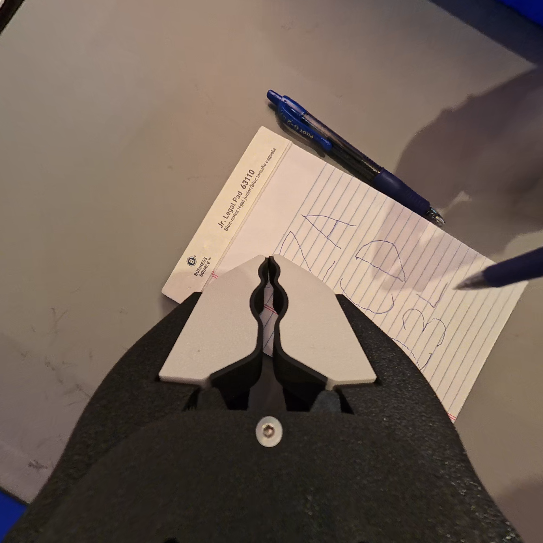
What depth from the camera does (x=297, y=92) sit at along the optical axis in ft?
0.51

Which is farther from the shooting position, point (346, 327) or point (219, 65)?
point (219, 65)

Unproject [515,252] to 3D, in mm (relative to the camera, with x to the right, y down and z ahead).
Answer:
(164, -13, 153)

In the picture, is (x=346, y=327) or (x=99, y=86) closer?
(x=346, y=327)

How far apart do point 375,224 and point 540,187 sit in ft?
0.39

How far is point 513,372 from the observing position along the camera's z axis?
15.0cm

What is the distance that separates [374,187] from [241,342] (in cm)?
13.7

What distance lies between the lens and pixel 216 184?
15.1 cm

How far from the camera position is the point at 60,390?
0.14 metres

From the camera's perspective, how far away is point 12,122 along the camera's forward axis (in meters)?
0.15

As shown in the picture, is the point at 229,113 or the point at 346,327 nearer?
the point at 346,327

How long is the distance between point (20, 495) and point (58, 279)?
0.437 ft

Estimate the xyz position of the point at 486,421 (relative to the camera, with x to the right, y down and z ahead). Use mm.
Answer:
(140, 97, 148)

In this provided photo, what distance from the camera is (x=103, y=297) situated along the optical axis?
14.6 cm

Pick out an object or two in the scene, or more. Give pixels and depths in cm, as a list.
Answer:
- grey table (103,132): 15.1 cm
- white lined notepad (367,223): 15.1 cm

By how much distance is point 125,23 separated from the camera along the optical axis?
154 millimetres

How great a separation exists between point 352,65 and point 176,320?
7.79 inches

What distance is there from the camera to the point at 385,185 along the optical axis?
147 mm
